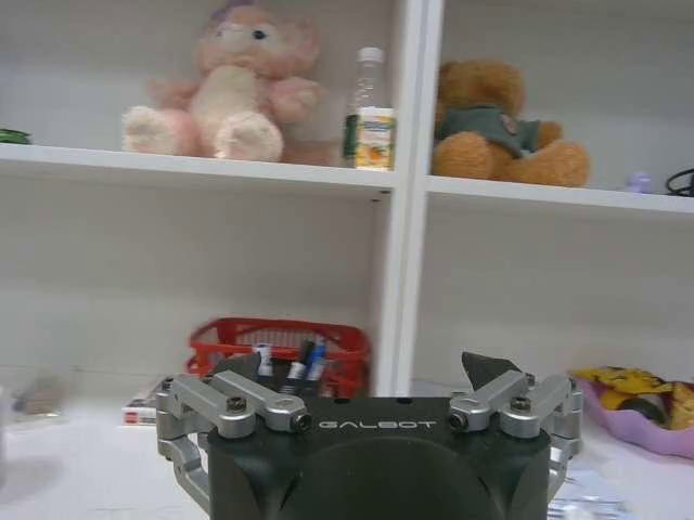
Could you estimate how far the bottle at pixel x=370, y=109 is from the camera?
a. 20.2 inches b. 13.8 inches c. 29.4 inches
a

Tell me the distance between the camera and the spot at pixel x=294, y=22.
a. 53.8 inches b. 24.8 inches
b

What is the distance between the spot at pixel x=479, y=98 and the bottle at pixel x=370, y=109, measured point to point?
a. 3.9 inches b. 1.9 inches c. 16.6 inches d. 8.1 inches
d

From the camera, how far is the spot at pixel x=568, y=238?
a. 28.9 inches b. 18.9 inches
a

Quick one: depth of the spot at pixel x=399, y=103?
a. 3.8 inches b. 6.6 inches c. 11.4 inches d. 19.7 inches
d

How far away from the viewer does the spot at pixel x=479, y=98 sit?
a. 15.5 inches b. 59.4 inches c. 38.0 inches d. 24.3 inches
d

